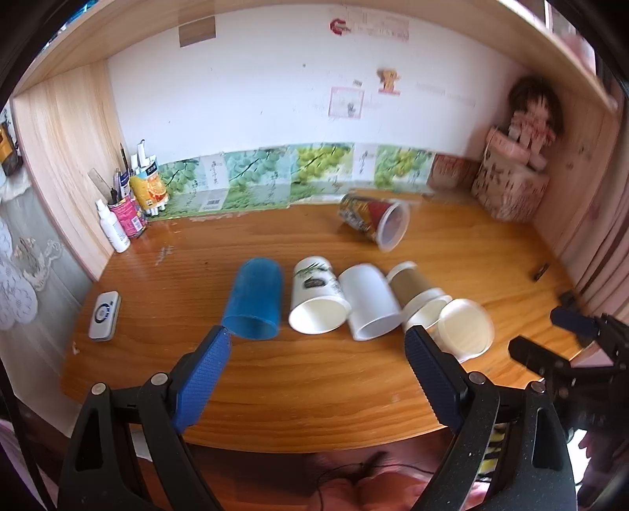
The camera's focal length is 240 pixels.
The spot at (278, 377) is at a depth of 271 mm.
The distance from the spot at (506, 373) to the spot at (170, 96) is 816 mm.
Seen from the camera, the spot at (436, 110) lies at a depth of 432 mm.
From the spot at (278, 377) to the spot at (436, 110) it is 620 mm.
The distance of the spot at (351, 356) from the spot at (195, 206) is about 475 mm.
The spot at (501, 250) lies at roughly 424 mm from the camera.
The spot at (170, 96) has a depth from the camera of 363 mm.
